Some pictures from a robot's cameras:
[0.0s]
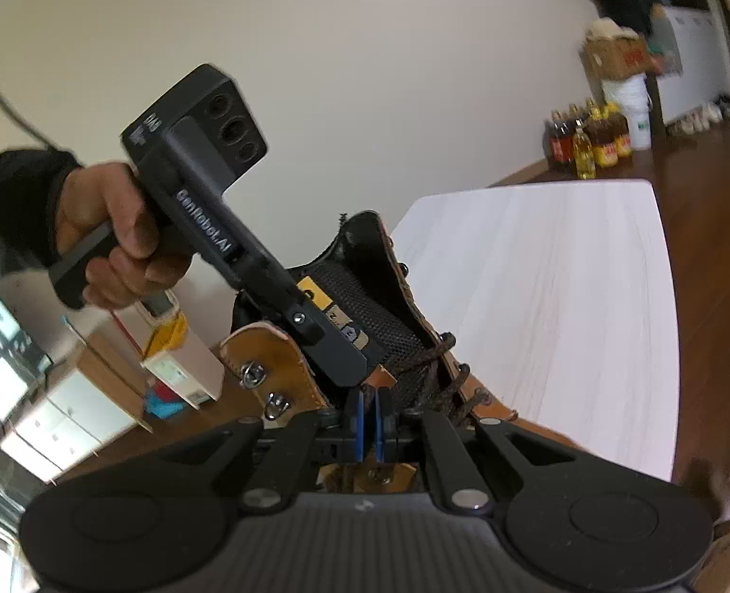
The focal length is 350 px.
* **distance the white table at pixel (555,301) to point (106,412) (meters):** 2.10
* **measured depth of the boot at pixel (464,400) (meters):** 0.17
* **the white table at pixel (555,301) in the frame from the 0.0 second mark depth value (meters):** 0.36
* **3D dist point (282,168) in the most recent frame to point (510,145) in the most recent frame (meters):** 1.33
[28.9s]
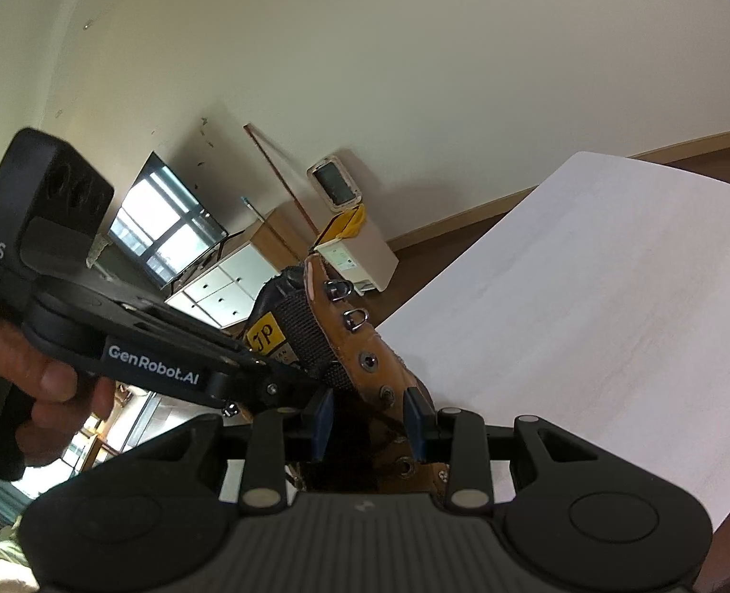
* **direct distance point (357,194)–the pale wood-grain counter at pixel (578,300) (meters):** 1.68
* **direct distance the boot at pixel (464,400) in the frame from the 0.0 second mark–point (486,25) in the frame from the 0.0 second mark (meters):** 2.08
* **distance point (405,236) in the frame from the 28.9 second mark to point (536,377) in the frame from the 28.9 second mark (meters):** 1.81
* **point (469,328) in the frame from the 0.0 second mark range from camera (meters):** 0.38
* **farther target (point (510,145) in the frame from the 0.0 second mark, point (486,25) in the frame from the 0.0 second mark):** point (510,145) in the frame from the 0.0 second mark
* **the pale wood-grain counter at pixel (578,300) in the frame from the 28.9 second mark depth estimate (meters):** 0.31
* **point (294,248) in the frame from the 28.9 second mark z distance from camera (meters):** 2.17
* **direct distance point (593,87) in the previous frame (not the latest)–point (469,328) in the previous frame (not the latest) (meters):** 2.31
